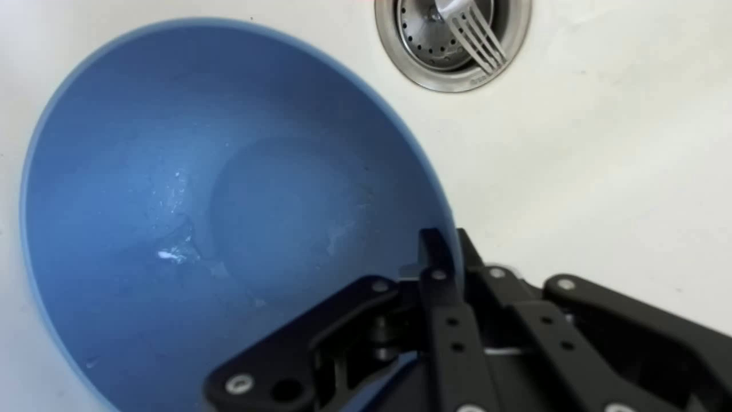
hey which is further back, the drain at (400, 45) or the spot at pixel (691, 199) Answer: spot at pixel (691, 199)
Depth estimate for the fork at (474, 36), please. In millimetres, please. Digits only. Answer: 305
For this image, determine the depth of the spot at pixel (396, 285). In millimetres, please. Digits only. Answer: 123
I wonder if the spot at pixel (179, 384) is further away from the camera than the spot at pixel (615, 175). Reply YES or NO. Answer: NO
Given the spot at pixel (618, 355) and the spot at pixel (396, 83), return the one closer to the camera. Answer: spot at pixel (618, 355)
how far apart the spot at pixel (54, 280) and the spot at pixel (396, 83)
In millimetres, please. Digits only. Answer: 233
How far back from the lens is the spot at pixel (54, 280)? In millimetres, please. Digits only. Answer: 187
